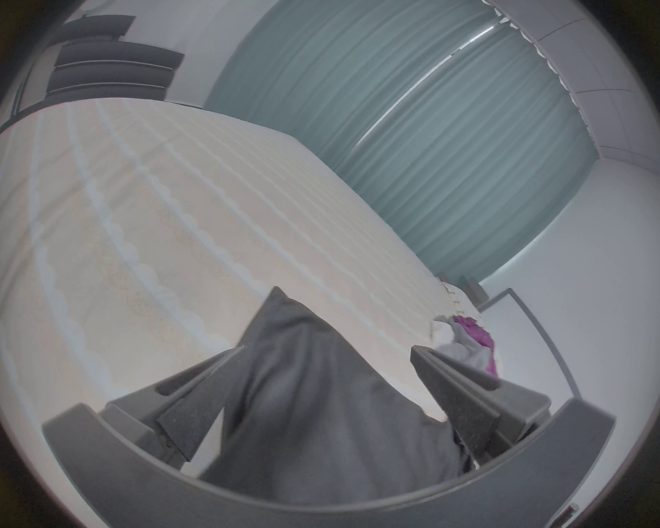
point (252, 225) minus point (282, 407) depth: 4.9 inches.
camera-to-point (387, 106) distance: 39.6 inches.
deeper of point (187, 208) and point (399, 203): Point (399, 203).
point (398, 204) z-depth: 52.8 inches.
